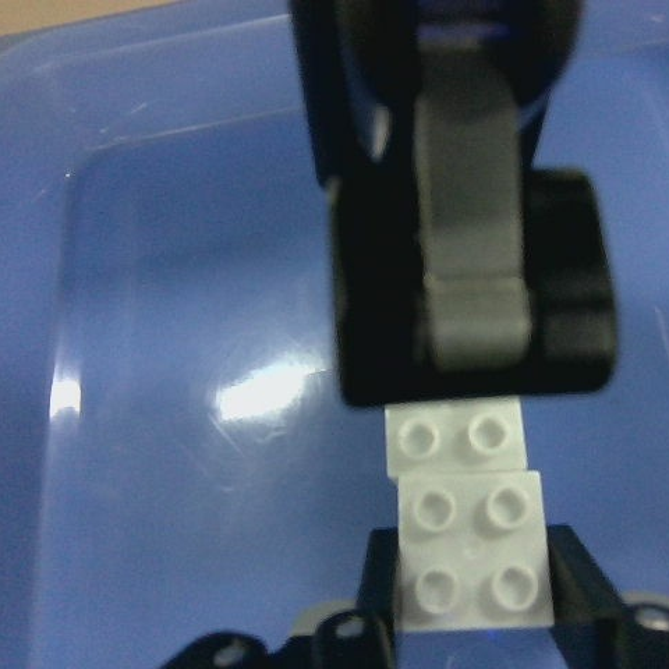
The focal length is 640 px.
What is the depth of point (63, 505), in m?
0.171
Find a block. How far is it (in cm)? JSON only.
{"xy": [471, 528], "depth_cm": 14.0}
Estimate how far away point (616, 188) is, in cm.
18.9
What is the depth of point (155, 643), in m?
0.155
